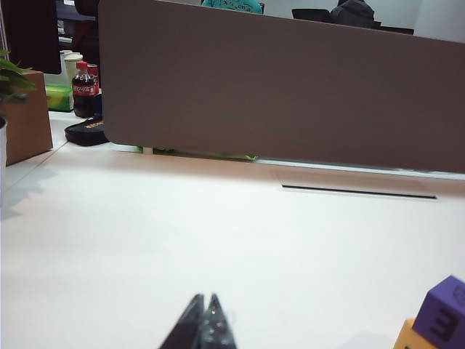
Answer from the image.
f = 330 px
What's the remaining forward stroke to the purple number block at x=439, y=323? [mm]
145
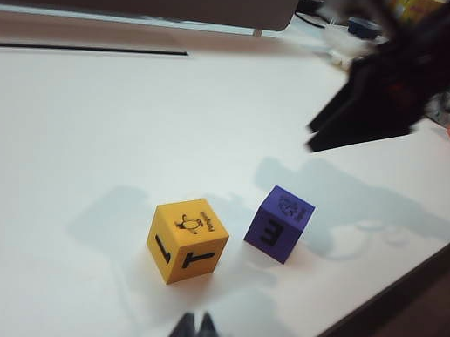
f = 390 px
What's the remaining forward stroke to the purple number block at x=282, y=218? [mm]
262
